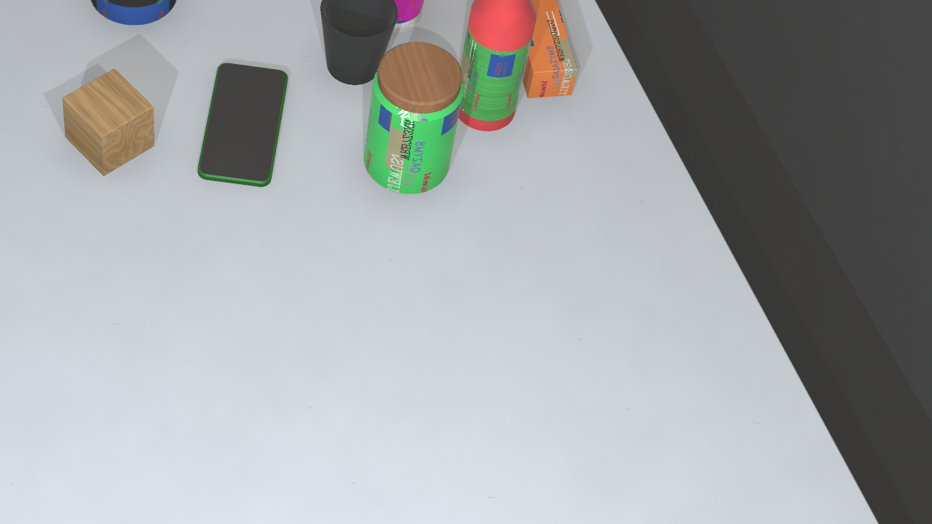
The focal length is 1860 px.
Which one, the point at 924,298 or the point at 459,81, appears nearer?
the point at 459,81

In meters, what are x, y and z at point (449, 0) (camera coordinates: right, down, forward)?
(-0.017, -0.266, 1.896)

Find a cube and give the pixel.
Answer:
(108, 121)

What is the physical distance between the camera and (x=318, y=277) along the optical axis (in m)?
1.677

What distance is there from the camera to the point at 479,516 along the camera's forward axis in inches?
61.28

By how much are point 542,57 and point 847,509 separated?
52.6cm

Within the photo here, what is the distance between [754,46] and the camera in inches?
80.07

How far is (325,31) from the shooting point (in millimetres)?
1767

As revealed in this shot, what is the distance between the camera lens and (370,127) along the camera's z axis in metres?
1.704

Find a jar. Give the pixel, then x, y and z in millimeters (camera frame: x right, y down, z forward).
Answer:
(413, 117), at (-47, -128, 1651)

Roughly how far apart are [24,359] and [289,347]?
0.226 meters

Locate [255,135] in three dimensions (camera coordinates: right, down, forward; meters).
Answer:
(-0.198, -0.119, 1.752)

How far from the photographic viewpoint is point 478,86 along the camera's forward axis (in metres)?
1.753

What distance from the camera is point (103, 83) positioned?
1.701m

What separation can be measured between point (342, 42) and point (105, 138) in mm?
243

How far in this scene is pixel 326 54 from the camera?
180.0 centimetres

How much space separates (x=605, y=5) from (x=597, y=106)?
57.9 centimetres

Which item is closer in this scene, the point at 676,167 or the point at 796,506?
the point at 796,506
